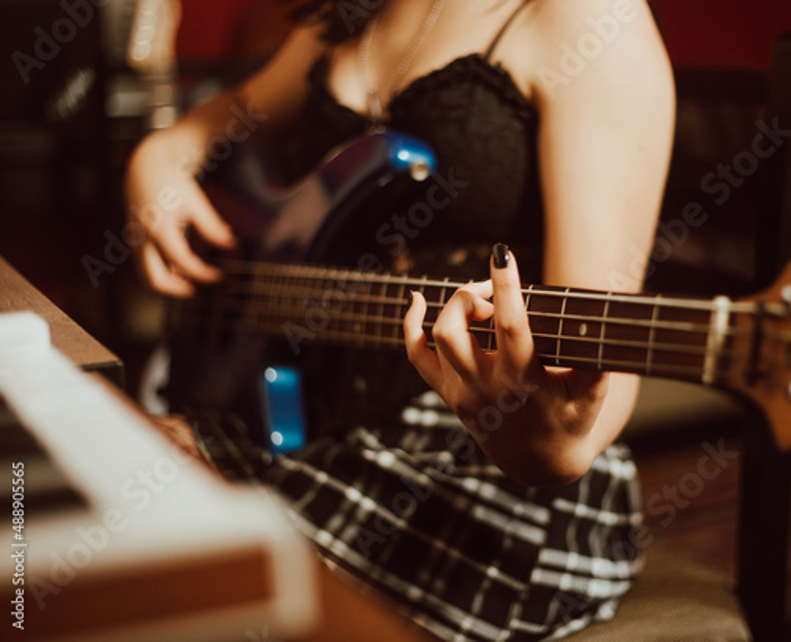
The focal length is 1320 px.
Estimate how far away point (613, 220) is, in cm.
150.7
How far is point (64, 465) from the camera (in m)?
1.250
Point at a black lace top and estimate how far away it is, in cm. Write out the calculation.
Position in the image: (465, 162)
Edge pixels: (310, 92), (538, 215)
Size in pixels = sqrt((538 - 310)^2 + (215 - 92)^2) = 259 px
Actual size: about 32.8 cm
Depth = focal length * actual size / size in pixels = 1320 * 32.8 / 259 = 167.2 cm
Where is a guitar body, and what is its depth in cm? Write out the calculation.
Position in the image: (283, 239)
Edge pixels: (198, 419), (366, 135)
Size in pixels = sqrt((366 - 198)^2 + (419 - 135)^2) = 330 px
Actual size: about 50.1 cm
Depth = focal length * actual size / size in pixels = 1320 * 50.1 / 330 = 200.4 cm
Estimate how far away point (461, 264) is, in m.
1.722
